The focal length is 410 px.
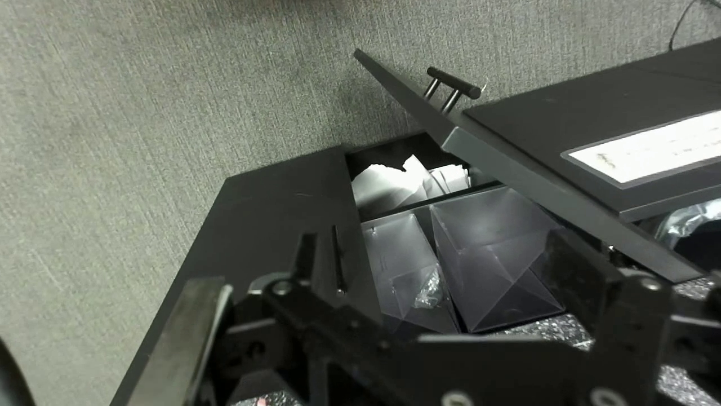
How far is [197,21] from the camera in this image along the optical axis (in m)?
1.018

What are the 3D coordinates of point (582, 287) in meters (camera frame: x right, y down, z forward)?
(0.072, 0.027, 0.135)

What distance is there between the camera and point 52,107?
1075 millimetres

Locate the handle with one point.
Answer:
(453,84)

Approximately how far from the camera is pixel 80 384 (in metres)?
1.458

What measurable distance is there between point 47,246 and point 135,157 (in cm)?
40.7

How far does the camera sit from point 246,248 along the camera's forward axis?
0.720 m

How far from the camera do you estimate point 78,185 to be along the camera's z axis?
46.01 inches

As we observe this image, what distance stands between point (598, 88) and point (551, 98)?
9.5 centimetres

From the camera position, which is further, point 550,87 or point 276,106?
point 276,106

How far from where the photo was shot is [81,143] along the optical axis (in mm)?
1121

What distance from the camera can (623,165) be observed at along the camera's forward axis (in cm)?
58.6

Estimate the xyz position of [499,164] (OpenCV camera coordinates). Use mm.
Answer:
(102, -29, 306)

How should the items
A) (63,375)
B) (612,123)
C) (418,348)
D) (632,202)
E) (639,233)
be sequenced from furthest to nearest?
(63,375) > (612,123) > (632,202) > (639,233) > (418,348)

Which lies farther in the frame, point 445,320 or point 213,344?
point 445,320

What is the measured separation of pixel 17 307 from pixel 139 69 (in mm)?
882

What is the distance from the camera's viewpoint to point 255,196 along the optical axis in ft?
3.102

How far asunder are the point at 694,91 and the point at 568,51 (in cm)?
38.7
